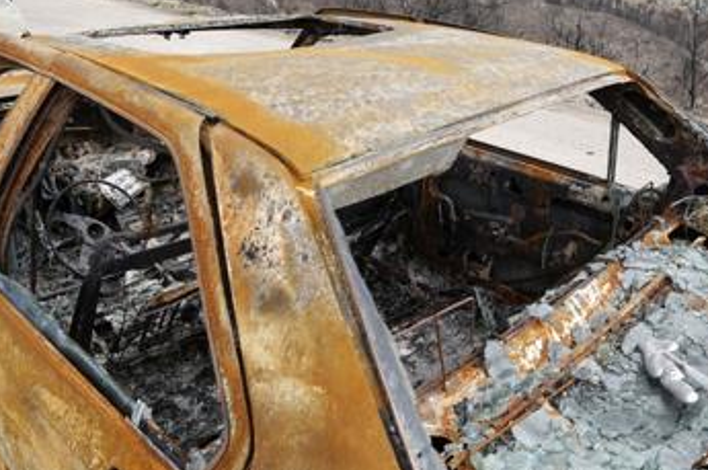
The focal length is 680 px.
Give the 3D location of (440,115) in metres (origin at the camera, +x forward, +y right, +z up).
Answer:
(1.47, 0.19, 0.26)

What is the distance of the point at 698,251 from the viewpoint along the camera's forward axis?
196cm

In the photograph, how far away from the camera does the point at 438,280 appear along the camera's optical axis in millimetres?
2919

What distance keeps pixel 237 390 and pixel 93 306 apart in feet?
3.80

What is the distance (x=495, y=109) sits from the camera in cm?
153

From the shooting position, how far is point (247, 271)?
3.89ft

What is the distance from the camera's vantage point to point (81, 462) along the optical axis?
4.59 feet

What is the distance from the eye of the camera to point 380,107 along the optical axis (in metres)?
1.45

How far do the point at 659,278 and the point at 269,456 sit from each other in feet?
3.99

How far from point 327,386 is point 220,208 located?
15.0 inches

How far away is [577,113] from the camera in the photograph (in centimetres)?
712

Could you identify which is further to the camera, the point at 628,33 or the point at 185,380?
the point at 628,33

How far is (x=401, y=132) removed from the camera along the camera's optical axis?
4.52 ft

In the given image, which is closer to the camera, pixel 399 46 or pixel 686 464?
pixel 686 464

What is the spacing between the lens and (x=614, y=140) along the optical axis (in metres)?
2.37

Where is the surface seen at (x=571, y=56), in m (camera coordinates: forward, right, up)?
(2.06, 0.66, 0.54)

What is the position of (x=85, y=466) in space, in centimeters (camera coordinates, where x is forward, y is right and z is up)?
(139, -54, -46)

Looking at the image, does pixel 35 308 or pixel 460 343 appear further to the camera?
pixel 460 343

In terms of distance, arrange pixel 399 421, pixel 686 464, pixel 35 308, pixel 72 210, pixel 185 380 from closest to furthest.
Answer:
pixel 399 421 < pixel 686 464 < pixel 35 308 < pixel 185 380 < pixel 72 210

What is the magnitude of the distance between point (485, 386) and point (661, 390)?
379 millimetres

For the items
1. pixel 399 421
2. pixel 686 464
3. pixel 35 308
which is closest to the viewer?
pixel 399 421

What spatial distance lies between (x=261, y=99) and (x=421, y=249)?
1.69 metres

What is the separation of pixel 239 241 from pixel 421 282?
1813 mm
